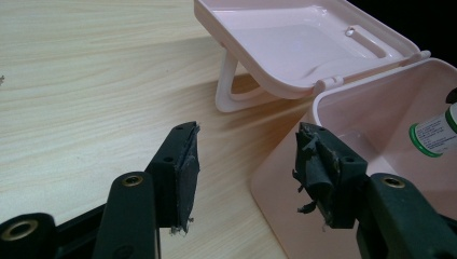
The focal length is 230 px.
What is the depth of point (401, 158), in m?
0.298
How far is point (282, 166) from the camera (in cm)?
18.2
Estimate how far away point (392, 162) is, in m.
0.308
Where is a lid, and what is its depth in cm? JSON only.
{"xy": [302, 42], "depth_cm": 26.5}
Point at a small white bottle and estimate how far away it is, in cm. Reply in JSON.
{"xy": [432, 133], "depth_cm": 22.8}
